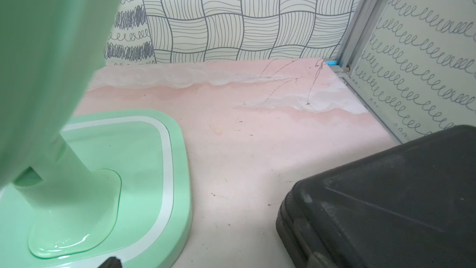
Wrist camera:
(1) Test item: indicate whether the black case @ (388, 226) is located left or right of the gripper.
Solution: Right.
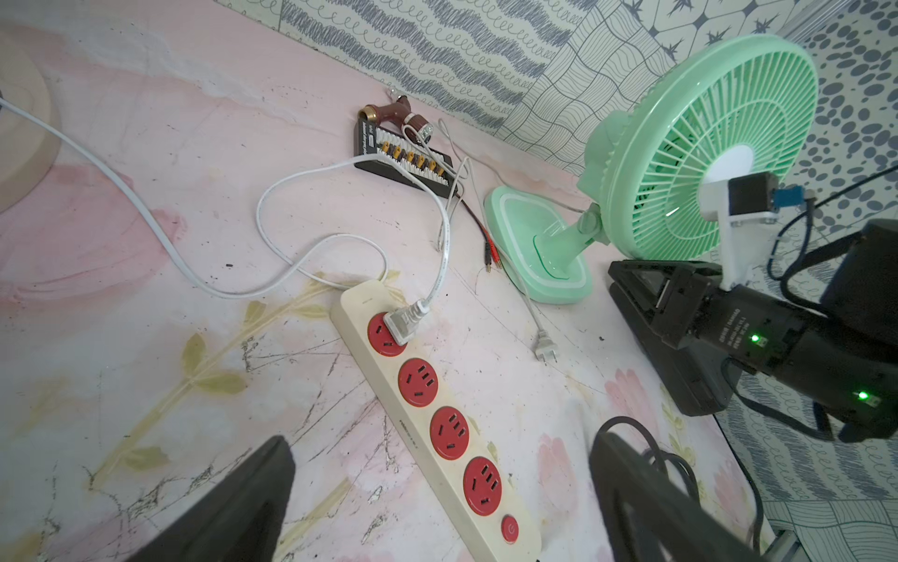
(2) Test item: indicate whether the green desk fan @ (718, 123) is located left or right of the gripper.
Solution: Right.
